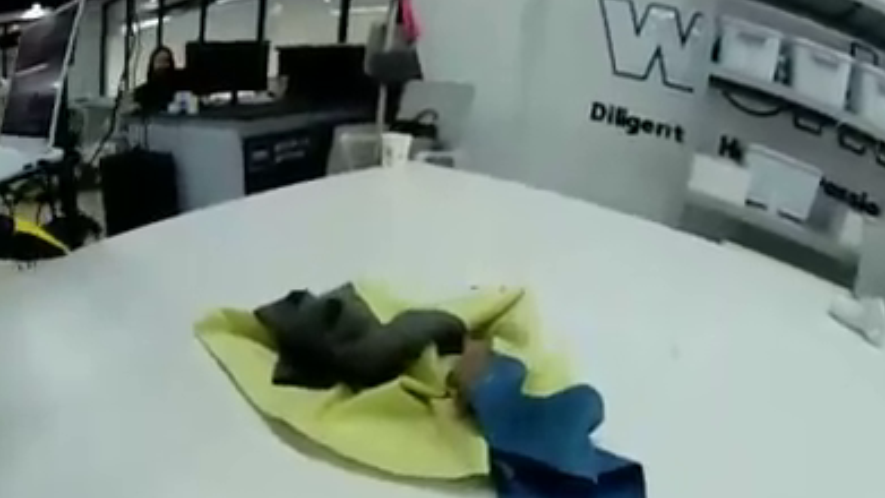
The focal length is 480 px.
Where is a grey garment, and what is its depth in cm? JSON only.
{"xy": [331, 340], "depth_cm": 33.8}
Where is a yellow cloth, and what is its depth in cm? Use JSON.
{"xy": [404, 426], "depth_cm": 31.9}
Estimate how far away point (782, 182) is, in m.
1.608
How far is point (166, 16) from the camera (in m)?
4.436
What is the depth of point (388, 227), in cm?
69.3
